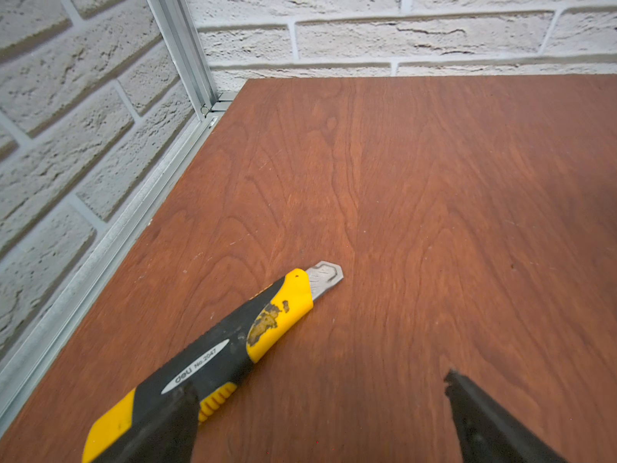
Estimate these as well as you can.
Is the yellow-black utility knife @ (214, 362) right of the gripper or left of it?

Left, I think.

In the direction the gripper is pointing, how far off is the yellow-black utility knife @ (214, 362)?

Approximately 3.4 cm.

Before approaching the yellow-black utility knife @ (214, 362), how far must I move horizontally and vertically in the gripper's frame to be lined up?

The gripper should go 6.0 cm left and 3.0 cm down.

